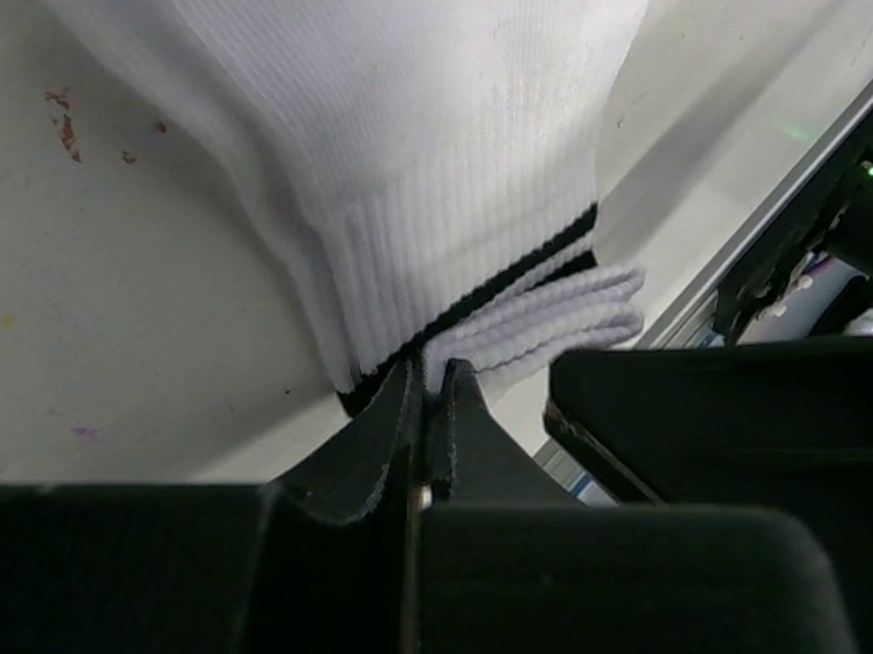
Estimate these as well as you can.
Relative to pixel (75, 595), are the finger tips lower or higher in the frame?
higher
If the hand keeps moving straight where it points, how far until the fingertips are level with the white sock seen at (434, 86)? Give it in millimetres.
approximately 15mm
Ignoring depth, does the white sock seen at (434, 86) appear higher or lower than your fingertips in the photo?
higher
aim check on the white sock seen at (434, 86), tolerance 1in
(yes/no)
no
